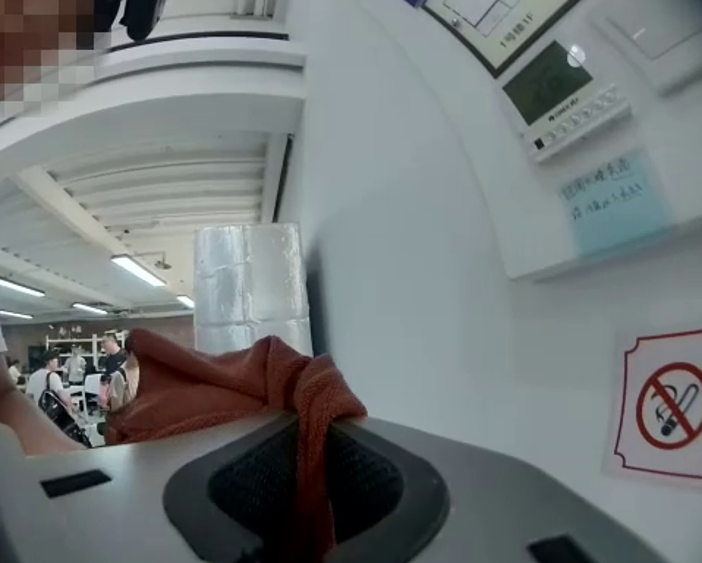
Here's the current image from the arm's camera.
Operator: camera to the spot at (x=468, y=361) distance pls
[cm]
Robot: 26.7
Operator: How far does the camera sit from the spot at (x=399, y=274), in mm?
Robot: 401
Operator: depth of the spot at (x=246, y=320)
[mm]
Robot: 601
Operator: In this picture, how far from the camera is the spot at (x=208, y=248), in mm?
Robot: 618
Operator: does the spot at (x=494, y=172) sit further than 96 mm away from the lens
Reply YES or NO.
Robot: YES
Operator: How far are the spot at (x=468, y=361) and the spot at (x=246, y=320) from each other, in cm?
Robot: 56.8
